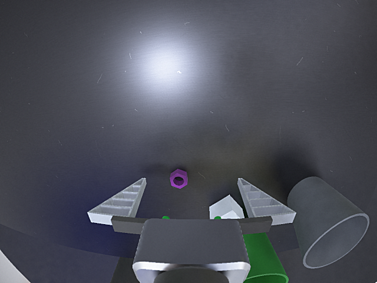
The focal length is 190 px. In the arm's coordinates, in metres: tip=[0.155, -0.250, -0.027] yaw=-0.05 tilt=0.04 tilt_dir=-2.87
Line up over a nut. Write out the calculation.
Nut: at (177, 182)
Going straight down, the gripper lands at: (193, 161)
Offset right in the picture: about -0.019 m
Offset up in the picture: about -0.027 m
Picture right, in the arm's axes = (cos(yaw), sin(yaw)) = (cos(-0.05), sin(-0.05)) = (0.999, -0.050)
Picture up, in the arm's axes = (-sin(yaw), cos(yaw)) = (0.050, 0.999)
Move = offset right * picture right + offset up * picture up = -0.019 * (0.999, -0.050) + (-0.027) * (0.050, 0.999) = (-0.020, -0.026) m
Target = tip + move = (0.155, -0.250) + (-0.020, -0.026) = (0.135, -0.276) m
Distance to move = sqrt((-0.020)^2 + (-0.026)^2) = 0.033 m
Lined up to begin with (within 0.02 m)? 0.033 >= 0.02, so no
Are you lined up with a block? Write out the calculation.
Block: at (226, 209)
Going straight down, the gripper lands at: (193, 161)
Offset right in the picture: about 0.041 m
Offset up in the picture: about -0.052 m
Picture right, in the arm's axes = (cos(yaw), sin(yaw)) = (cos(-0.05), sin(-0.05)) = (0.999, -0.050)
Picture up, in the arm's axes = (-sin(yaw), cos(yaw)) = (0.050, 0.999)
Move = offset right * picture right + offset up * picture up = 0.041 * (0.999, -0.050) + (-0.052) * (0.050, 0.999) = (0.038, -0.054) m
Target = tip + move = (0.155, -0.250) + (0.038, -0.054) = (0.193, -0.304) m
Distance to move = sqrt(0.038^2 + (-0.054)^2) = 0.066 m
Lined up (within 0.02 m)? 0.066 >= 0.02, so no
